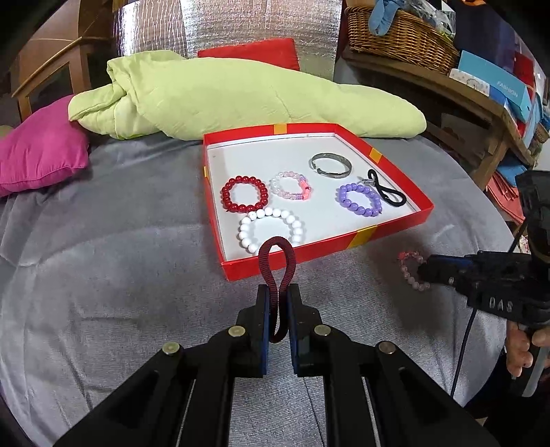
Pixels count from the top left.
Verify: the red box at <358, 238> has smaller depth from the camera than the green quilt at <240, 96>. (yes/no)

Yes

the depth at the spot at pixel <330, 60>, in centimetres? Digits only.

71.1

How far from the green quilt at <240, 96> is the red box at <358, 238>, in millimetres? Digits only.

313

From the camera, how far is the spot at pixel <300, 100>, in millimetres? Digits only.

346

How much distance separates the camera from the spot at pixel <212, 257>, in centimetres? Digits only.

20.0

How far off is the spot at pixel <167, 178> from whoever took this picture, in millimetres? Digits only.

290

